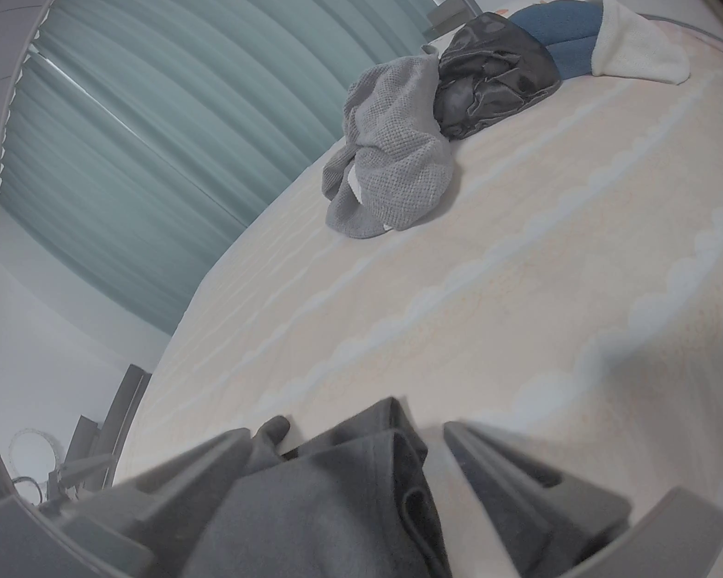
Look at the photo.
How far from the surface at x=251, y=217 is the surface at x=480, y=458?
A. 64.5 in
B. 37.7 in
A. 64.5 in
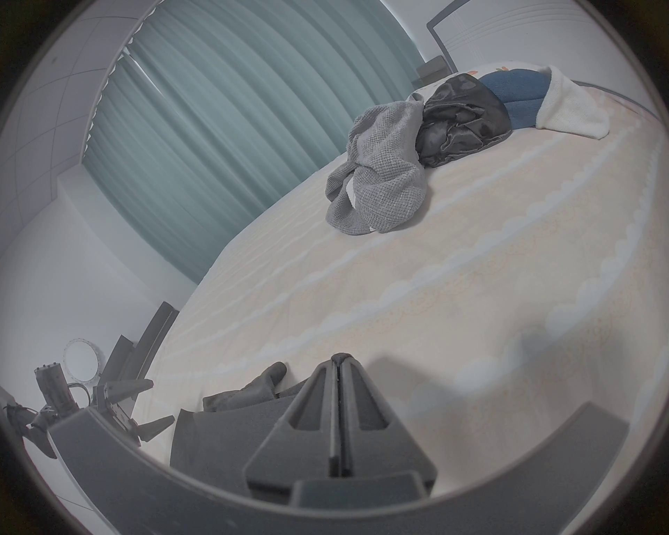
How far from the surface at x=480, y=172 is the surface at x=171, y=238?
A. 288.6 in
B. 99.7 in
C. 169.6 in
B. 99.7 in
